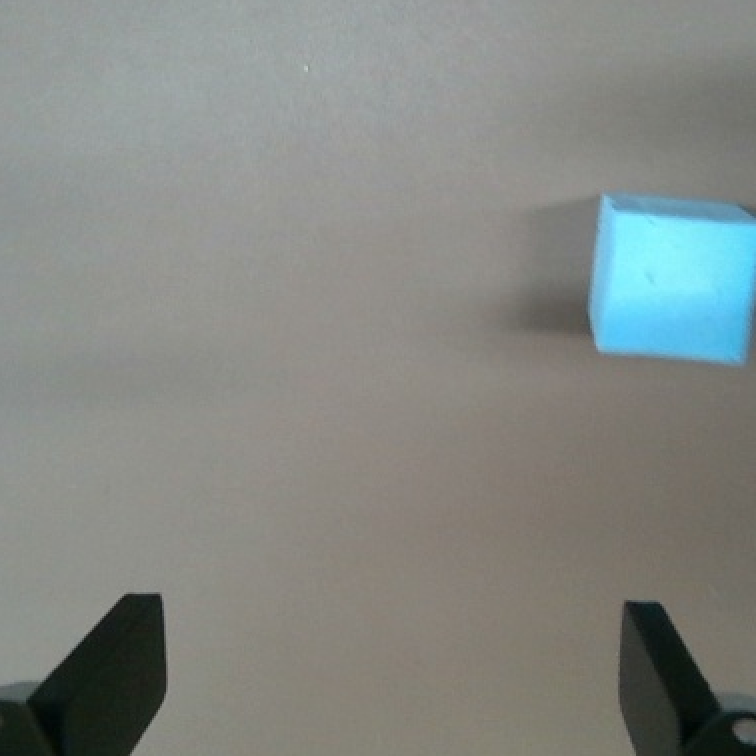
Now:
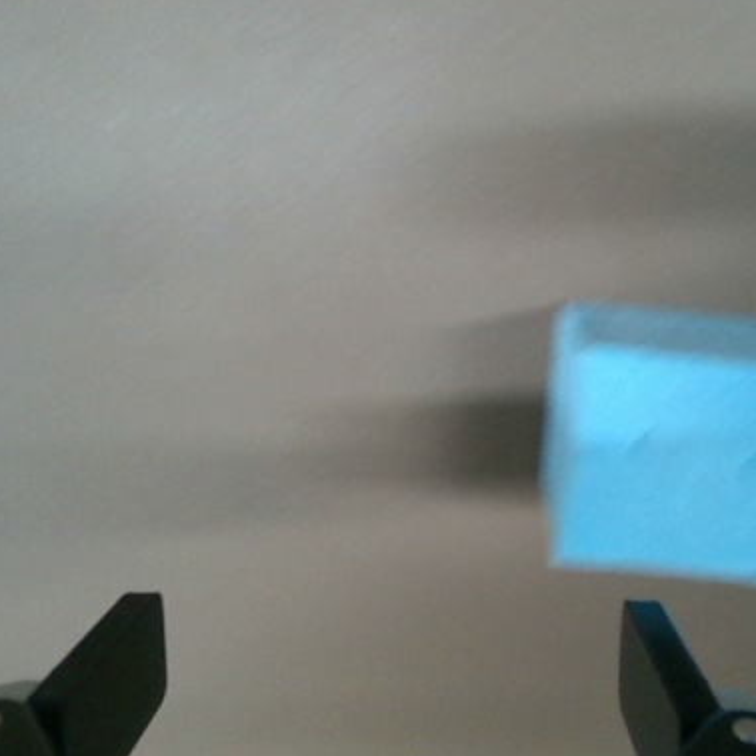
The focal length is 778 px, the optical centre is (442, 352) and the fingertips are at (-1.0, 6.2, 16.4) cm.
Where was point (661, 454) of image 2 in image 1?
[662, 282]
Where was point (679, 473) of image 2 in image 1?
[674, 294]
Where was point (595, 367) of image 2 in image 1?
[620, 228]
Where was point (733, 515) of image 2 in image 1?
[708, 320]
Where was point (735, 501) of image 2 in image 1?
[709, 311]
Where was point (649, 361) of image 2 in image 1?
[654, 223]
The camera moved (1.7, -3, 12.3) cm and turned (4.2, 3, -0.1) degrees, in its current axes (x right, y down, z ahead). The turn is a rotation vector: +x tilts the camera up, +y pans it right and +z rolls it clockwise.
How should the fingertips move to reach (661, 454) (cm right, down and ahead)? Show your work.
In image 1: (662, 282)
Lens distortion: small
Without the rotation = (662, 282) rotated by (-4.2, -3, 0.1) degrees = (618, 340)
Disparity in y = 340 - 454 = -114 px
Pixels from centre = 340 - 352 = -12 px
Depth = (focal length * move down - pixels from centre * move ahead) / disparity = (778 * (-3) - (-12) * 12.3) / (-114) = (-2334 - (-147.6)) / (-114) = -2186.4 / (-114) = 19.2 cm
Right of the camera = (x - centre x) * depth / focal length = (661 - 442) * 19.2 / 778 = 5.4 cm
Down from the camera = (y - centre y) * depth / focal length = (454 - 352) * 19.2 / 778 = 2.5 cm
Offset = (right, down, depth) - fingertips = (5.4, 2.5, 19.2) - (-1.0, 6.2, 16.4) = (6.4, -3.7, 2.8) cm
Would the fingertips close on that exact spot? no
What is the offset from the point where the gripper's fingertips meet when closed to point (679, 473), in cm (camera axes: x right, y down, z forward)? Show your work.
In image 1: (674, 294)
Lens distortion: small
Without the rotation = (674, 294) rotated by (-4.2, -3, 0.1) degrees = (630, 352)
Disparity in y = 352 - 473 = -121 px
Pixels from centre = 352 - 352 = 0 px
Depth = (focal length * move down - pixels from centre * move ahead) / disparity = (778 * (-3) - 0 * 12.3) / (-121) = (-2334 - 0) / (-121) = -2334 / (-121) = 19.3 cm
Right of the camera = (x - centre x) * depth / focal length = (679 - 442) * 19.3 / 778 = 5.9 cm
Down from the camera = (y - centre y) * depth / focal length = (473 - 352) * 19.3 / 778 = 3.0 cm
Offset = (right, down, depth) - fingertips = (5.9, 3.0, 19.3) - (-1.0, 6.2, 16.4) = (6.9, -3.2, 2.9) cm
Would the fingertips close on that exact spot? no
